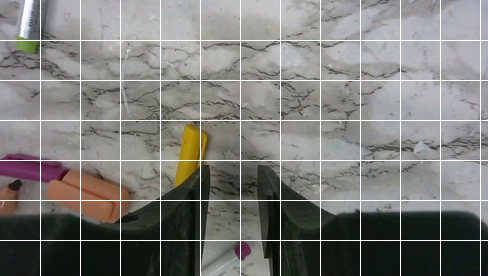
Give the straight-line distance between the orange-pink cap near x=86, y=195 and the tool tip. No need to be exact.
roughly 4 in

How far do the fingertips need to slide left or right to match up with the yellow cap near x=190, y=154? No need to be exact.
Maybe 1 in left.

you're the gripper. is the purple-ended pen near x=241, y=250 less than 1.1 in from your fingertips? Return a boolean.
False

